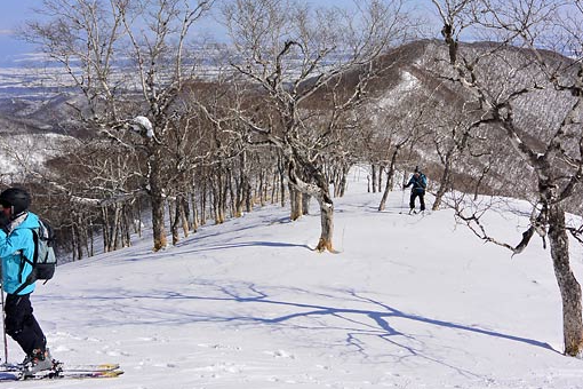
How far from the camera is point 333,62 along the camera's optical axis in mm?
15142

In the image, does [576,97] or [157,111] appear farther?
[157,111]

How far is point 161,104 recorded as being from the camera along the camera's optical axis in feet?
55.6

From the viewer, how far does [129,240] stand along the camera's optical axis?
33.1 m

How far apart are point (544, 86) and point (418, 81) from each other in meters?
18.9

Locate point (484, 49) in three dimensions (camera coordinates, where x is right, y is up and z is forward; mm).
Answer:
(3556, 2670, 9547)

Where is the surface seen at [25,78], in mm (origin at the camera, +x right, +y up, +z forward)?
(-7797, 3416, 15572)

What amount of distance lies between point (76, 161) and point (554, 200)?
26906mm

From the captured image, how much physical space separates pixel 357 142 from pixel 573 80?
822 inches

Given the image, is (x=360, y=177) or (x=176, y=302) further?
(x=360, y=177)

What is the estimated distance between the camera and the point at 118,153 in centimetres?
2391

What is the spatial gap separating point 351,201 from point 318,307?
13799 mm

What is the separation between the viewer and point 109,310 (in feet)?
30.8

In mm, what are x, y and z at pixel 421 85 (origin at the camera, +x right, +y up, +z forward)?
(6836, 5755, 27422)

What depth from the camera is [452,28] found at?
28.2 ft

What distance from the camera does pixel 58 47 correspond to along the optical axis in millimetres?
14804

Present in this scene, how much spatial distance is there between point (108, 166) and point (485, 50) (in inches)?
841

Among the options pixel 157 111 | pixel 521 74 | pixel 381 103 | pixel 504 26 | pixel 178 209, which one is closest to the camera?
pixel 504 26

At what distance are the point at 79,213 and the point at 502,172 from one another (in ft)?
97.0

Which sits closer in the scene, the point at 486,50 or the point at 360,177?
the point at 486,50

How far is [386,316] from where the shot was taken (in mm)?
9604

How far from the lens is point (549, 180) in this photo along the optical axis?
8309 mm

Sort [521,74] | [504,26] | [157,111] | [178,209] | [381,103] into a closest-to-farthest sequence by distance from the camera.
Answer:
[504,26]
[521,74]
[157,111]
[178,209]
[381,103]
